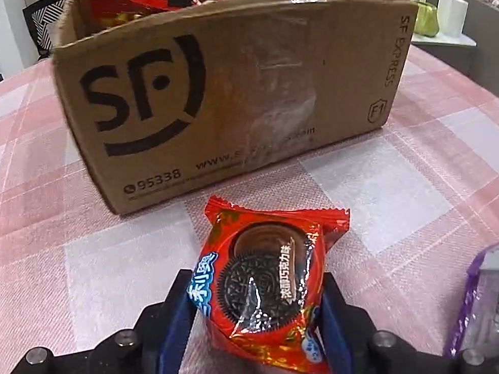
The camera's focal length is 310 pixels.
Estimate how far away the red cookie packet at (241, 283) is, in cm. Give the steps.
Actual size ≈ 4.9 cm
Edges: (192, 277), (322, 293)
Apparent size = √((322 - 192)² + (293 - 277)²) = 131 px
Depth = focal length · actual size / apparent size = 310 · 4.9 / 131 = 11.6 cm
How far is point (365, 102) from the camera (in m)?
0.212
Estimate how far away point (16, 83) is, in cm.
39.3
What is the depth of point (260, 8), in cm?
13.1
